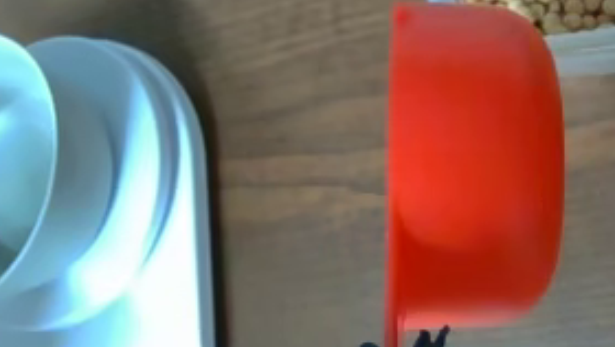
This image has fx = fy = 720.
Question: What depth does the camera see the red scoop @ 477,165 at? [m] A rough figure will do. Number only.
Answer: 0.10

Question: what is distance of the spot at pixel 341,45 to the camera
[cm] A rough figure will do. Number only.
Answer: 33

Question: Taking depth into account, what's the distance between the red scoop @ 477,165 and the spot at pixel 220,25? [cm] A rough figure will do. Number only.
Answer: 29

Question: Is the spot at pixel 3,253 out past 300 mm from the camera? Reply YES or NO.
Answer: YES.

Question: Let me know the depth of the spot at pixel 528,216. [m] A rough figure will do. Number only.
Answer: 0.10

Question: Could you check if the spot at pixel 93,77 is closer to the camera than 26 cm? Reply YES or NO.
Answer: NO.

